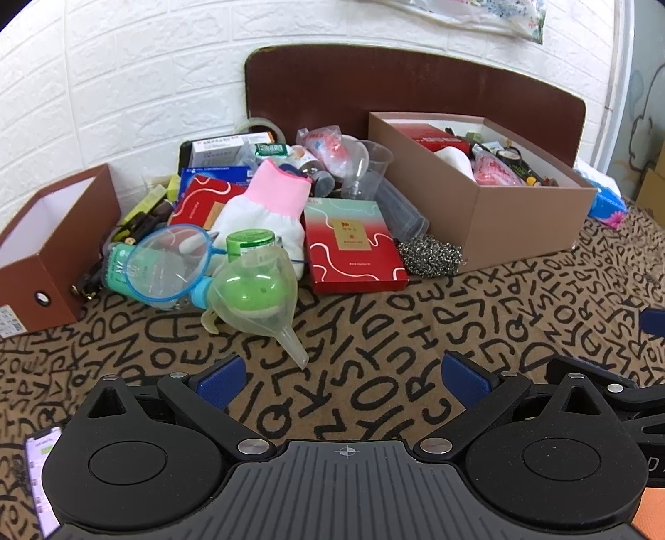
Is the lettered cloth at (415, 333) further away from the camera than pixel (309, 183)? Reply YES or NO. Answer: NO.
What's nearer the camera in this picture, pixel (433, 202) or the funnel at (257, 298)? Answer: Pretty sure it's the funnel at (257, 298).
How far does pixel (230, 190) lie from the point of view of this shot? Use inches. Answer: About 13.4 inches.
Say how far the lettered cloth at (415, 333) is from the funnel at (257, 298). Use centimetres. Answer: 14.9 centimetres
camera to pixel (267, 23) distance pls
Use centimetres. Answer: It's 35.0 centimetres away.
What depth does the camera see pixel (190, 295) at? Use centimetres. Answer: About 26.3 centimetres.
